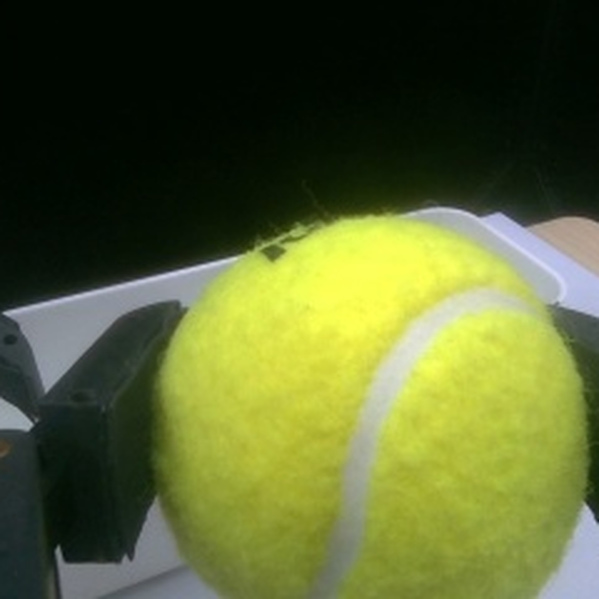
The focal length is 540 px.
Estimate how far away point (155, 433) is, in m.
0.077
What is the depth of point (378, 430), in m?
0.062
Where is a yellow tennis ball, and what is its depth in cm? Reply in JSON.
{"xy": [370, 405], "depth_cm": 6.2}
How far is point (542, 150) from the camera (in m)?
1.274
